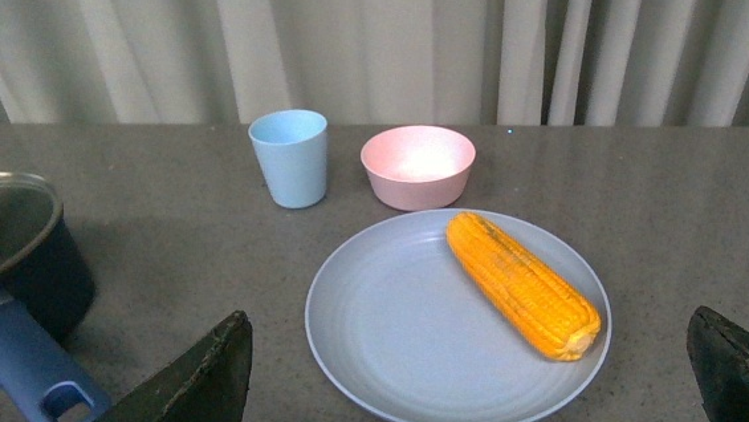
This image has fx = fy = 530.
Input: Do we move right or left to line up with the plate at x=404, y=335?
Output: Left
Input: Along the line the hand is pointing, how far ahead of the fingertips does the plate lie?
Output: 22.1 cm
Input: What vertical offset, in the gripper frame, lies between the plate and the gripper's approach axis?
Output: Down 21.5 cm
